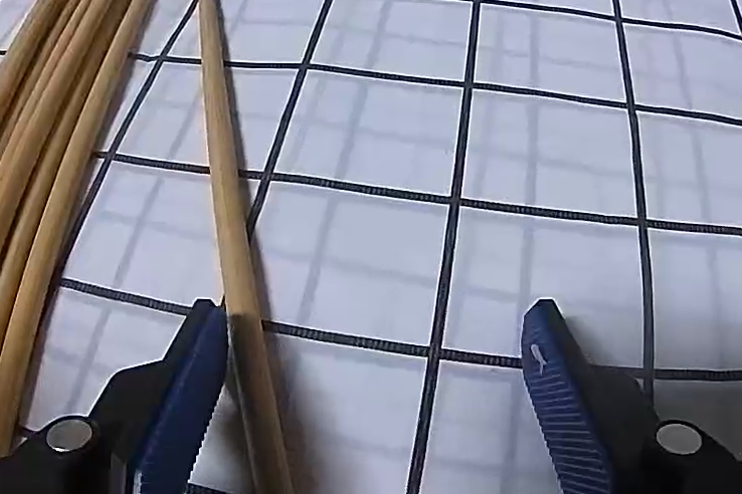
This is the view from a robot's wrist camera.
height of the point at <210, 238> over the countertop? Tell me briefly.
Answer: Measured up from the countertop, the point at <210, 238> is at 0.0 inches.
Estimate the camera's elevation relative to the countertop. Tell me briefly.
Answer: The lens's height over the countertop is 4.9 inches.
